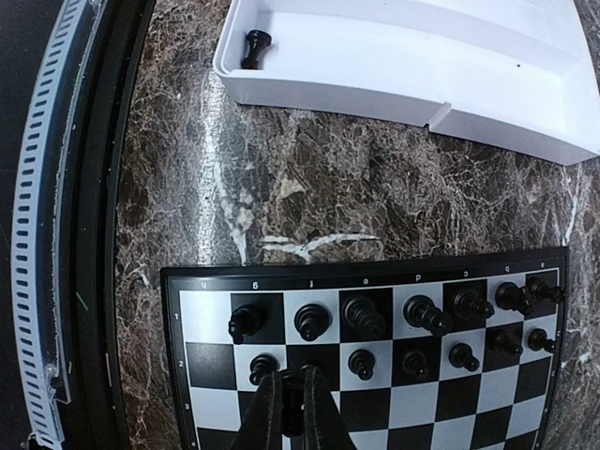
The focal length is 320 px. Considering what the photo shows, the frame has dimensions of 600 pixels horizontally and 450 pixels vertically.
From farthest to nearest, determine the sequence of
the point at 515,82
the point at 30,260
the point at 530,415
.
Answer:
the point at 30,260 → the point at 515,82 → the point at 530,415

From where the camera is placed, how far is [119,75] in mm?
217

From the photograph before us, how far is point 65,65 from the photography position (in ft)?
0.723

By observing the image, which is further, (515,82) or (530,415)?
(515,82)

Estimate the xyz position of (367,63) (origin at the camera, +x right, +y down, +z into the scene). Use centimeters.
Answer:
(5.2, -11.2, 19.9)

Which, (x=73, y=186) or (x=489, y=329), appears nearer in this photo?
(x=489, y=329)

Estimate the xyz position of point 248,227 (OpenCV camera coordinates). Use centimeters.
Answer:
(-2.7, 0.1, 20.2)

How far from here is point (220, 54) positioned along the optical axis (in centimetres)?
16.8

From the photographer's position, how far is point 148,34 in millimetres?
218

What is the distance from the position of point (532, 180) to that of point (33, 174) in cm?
40.3

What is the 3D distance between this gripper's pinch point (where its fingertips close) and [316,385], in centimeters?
1.4

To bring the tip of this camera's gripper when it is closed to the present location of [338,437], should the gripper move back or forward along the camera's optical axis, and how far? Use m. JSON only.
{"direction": "back", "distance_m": 0.033}

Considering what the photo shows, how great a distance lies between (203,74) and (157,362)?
21.0 centimetres

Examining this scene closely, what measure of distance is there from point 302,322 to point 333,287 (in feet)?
0.088

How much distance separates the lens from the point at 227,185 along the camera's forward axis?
0.205 m

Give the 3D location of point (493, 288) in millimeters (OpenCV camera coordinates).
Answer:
(126, 39, 171)

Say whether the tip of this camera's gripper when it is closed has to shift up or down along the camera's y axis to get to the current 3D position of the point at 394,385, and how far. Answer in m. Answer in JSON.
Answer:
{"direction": "down", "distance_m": 0.046}

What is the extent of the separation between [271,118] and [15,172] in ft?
0.796

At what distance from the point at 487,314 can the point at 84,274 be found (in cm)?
27.7

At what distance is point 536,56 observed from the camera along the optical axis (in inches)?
7.01

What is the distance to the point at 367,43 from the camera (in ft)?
0.655

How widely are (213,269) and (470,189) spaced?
6.86 inches

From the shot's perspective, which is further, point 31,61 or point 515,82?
point 31,61

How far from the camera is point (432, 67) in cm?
19.5

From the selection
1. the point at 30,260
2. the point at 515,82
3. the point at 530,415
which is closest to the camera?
the point at 530,415

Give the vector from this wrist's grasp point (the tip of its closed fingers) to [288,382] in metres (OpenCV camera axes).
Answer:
(-0.001, -0.001, 0.003)

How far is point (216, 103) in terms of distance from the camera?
0.209 meters
